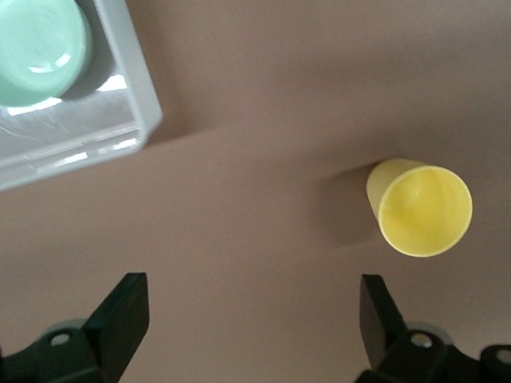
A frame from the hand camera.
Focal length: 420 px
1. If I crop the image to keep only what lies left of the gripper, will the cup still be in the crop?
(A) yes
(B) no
B
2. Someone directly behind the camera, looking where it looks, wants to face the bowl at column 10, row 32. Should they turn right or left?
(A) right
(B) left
B
